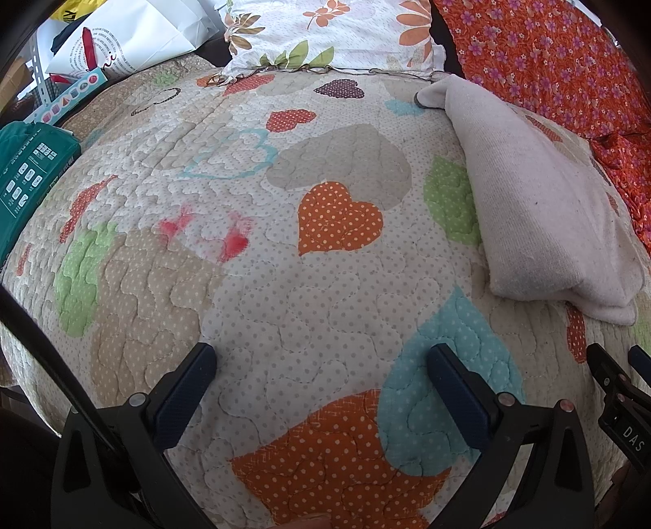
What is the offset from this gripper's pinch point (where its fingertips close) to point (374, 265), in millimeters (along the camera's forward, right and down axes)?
(2, 28, -39)

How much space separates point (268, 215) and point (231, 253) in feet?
0.12

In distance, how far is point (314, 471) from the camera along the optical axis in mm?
82

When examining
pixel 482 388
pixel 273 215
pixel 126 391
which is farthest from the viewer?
pixel 273 215

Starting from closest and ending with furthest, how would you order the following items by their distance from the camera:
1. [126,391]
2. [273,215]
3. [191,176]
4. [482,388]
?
[482,388]
[126,391]
[273,215]
[191,176]

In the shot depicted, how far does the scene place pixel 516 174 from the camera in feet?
0.33

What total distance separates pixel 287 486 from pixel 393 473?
0.05 m

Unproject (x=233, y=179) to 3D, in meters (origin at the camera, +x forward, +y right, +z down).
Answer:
(0.182, -0.070, -0.074)

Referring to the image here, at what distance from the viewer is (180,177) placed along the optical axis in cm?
18.8

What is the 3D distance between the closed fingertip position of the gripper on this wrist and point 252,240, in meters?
0.07

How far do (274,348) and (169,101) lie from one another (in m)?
0.46

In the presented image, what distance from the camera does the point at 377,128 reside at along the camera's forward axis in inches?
8.66

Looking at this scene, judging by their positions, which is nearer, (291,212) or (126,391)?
(126,391)

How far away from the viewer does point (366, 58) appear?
307mm

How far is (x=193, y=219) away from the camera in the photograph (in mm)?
154

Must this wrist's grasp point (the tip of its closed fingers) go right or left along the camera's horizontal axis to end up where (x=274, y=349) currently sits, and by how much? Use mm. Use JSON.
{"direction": "left", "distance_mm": 21}

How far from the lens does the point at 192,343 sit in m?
0.11

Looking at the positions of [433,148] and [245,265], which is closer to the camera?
[245,265]

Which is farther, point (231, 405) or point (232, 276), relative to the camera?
point (232, 276)

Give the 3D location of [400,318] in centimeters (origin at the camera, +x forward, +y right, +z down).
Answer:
(11.6, 3.8, 2.2)

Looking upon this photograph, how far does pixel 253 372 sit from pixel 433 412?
3.29 inches

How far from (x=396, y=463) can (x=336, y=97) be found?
371 millimetres

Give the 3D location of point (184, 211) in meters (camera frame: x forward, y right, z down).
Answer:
(0.159, -0.100, -0.044)

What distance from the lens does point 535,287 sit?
8.8 cm

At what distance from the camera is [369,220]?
0.15 meters

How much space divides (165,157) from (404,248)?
254mm

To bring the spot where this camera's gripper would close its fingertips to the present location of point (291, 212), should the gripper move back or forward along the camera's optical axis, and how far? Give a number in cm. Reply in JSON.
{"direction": "forward", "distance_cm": 2.4}
